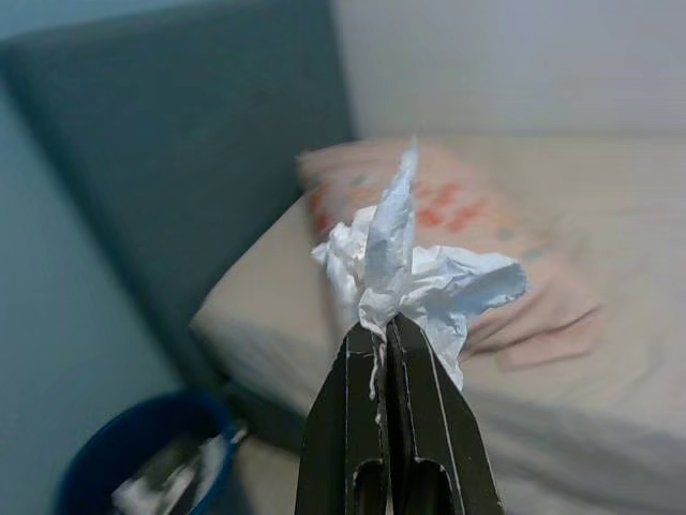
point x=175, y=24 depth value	790 mm
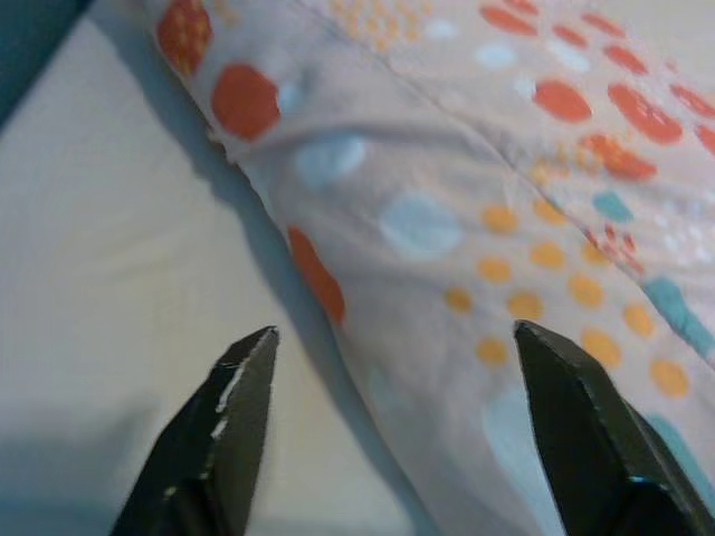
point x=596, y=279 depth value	205 mm
